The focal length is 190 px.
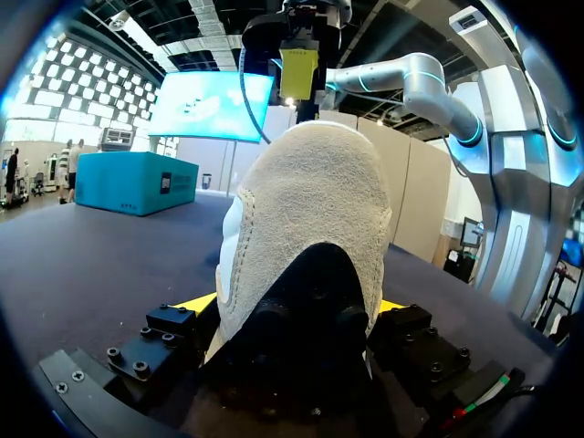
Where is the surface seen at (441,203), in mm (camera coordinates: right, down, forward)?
(2181, -295, 2163)

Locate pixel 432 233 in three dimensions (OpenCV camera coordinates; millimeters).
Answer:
(2060, 142, 2262)

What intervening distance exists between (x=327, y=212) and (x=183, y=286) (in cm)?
15.1

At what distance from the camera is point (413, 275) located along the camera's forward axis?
0.881 feet

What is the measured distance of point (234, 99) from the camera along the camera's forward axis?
4.315 feet

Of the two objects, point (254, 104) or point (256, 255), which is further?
point (254, 104)

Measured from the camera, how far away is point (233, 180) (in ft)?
7.162

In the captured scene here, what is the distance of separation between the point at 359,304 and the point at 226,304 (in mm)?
52

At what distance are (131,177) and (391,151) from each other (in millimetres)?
2519

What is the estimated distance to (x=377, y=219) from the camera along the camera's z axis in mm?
70

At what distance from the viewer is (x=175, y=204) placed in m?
0.500

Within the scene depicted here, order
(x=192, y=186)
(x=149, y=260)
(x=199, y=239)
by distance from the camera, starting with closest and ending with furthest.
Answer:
(x=149, y=260) < (x=199, y=239) < (x=192, y=186)

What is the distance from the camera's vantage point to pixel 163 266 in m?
0.171

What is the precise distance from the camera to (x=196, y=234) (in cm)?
29.9

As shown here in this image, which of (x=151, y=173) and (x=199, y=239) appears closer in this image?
(x=199, y=239)

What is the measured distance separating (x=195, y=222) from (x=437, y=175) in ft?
9.587

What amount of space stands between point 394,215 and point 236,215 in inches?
100.46

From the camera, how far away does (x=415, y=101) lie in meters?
0.325

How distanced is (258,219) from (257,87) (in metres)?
1.718

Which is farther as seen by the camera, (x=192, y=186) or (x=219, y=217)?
(x=192, y=186)

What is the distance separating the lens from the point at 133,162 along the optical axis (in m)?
0.294

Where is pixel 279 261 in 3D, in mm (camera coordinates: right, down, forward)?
(-4, 13, 66)

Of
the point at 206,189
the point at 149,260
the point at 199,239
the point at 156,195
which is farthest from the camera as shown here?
the point at 206,189
